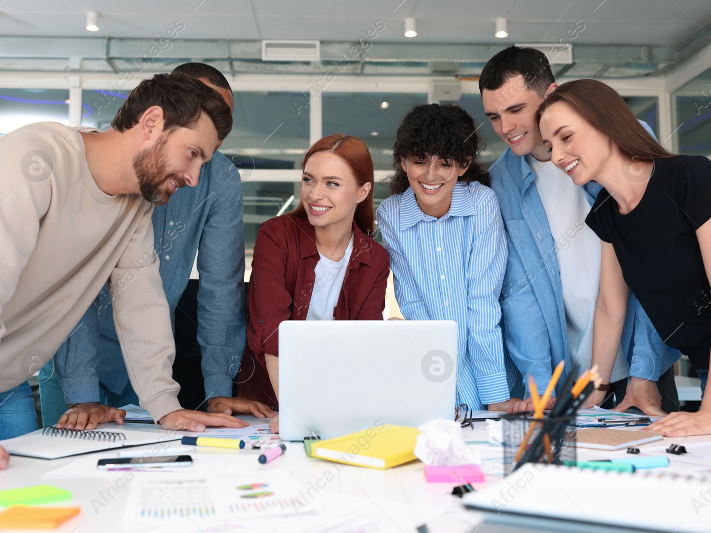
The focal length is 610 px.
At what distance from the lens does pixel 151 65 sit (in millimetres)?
6052

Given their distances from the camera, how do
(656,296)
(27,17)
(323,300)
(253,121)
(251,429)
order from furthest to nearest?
(253,121) → (27,17) → (323,300) → (656,296) → (251,429)

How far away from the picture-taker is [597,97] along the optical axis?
187 cm

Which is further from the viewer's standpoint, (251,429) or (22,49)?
(22,49)

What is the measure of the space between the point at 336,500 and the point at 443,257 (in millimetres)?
1559

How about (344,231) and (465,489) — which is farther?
(344,231)

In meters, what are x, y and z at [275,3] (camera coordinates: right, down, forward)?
(-0.69, -2.25, 5.19)

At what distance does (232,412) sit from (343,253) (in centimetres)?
74

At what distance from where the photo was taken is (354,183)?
2.34m

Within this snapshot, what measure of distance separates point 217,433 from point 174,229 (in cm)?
99

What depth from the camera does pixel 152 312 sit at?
1.74m

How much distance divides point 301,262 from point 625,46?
5349mm

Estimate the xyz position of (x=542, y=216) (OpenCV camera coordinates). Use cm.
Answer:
(73, -20, 240)

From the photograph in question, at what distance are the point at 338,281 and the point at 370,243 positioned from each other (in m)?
0.20

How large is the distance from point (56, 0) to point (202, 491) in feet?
17.9

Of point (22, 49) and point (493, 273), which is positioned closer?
point (493, 273)

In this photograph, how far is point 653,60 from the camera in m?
6.25

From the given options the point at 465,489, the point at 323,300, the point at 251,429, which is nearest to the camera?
the point at 465,489

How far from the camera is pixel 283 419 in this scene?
1.34 meters

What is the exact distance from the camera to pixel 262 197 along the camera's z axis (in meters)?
6.79

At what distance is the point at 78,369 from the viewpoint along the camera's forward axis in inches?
72.5

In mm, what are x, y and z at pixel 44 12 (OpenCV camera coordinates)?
(-2766, -2261, 5320)

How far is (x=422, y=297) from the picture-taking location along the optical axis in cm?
233
